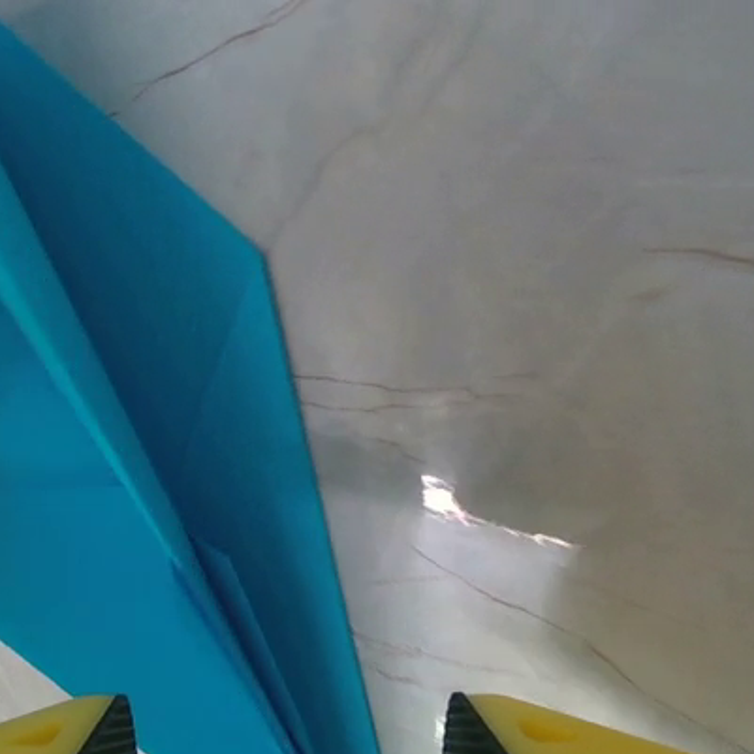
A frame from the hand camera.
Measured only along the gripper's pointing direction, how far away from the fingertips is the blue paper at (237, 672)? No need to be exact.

Looks like 0.04 m.

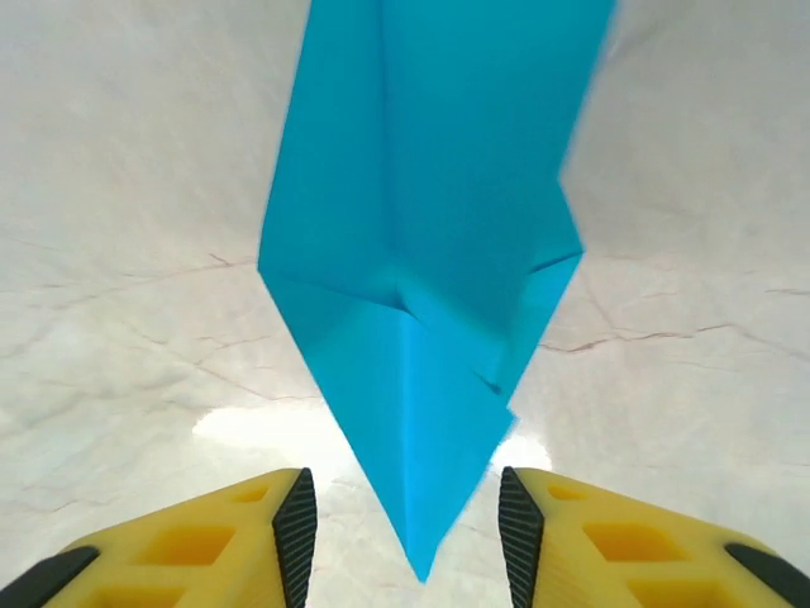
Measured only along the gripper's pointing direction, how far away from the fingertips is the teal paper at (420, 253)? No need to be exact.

Looks like 0.09 m.

